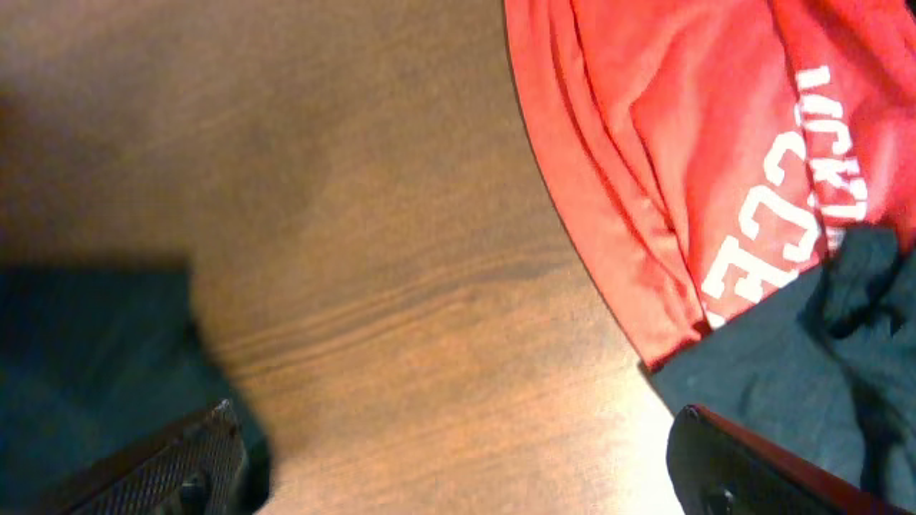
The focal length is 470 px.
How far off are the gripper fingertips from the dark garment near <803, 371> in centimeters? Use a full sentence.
The straight-line distance between the gripper tips and the dark garment near <803, 371> is 28.0 cm.

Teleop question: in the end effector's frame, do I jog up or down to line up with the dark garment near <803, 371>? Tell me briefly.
Move down.

